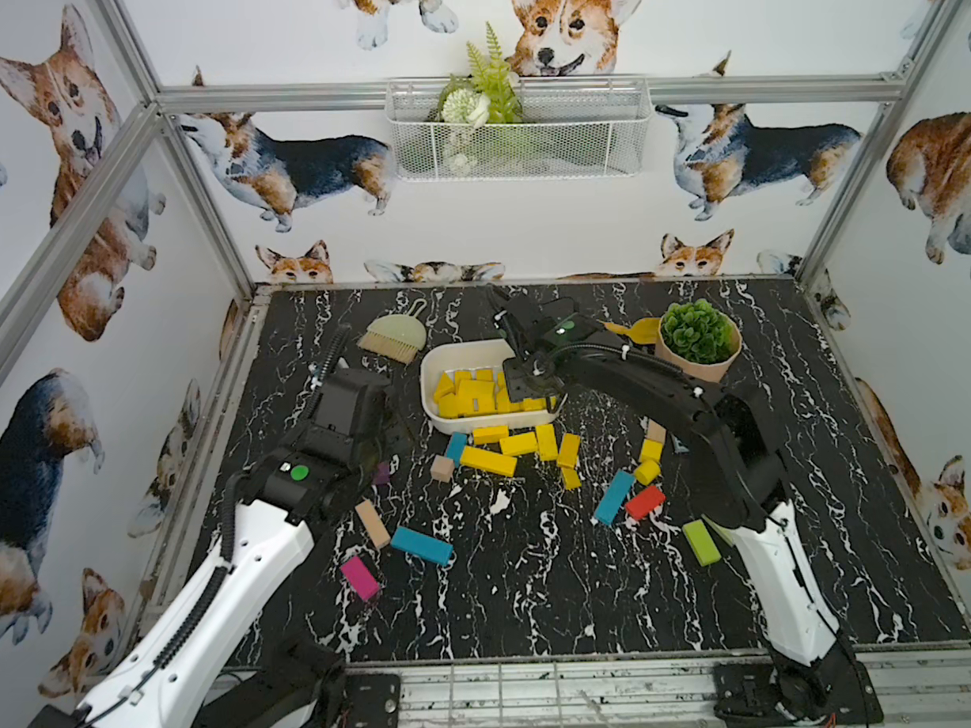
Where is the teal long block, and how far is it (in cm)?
(426, 547), 88.0 cm
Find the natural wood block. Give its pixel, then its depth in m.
(376, 528), 0.898 m
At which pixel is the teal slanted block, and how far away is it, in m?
(612, 496), 0.929 m
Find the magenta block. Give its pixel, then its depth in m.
(354, 570), 0.861 m
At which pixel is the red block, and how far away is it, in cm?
(641, 506), 92.5 cm
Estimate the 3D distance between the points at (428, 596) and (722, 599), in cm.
41.8
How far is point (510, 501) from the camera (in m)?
0.936
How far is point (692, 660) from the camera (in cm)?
79.6
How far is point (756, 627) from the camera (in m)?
0.814
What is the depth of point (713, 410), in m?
0.594
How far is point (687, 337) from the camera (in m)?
0.994
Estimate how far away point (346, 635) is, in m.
0.812
